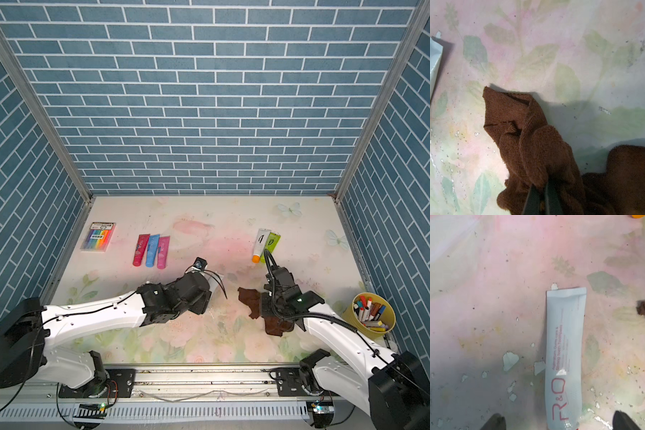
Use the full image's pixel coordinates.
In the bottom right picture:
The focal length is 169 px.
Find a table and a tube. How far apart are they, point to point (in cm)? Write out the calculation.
Table: at (453, 303), depth ≈ 21.1 cm
Tube: at (564, 346), depth ≈ 19.5 cm
Offset across the image ≈ 14.5 cm
Depth offset = 21.1 − 19.5 = 1.6 cm
Straight-line distance = √(offset across the image² + depth offset²) = √(14.5² + 1.6²) = 14.6 cm
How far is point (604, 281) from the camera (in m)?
0.216
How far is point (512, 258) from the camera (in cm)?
22.6
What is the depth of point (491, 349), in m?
0.197
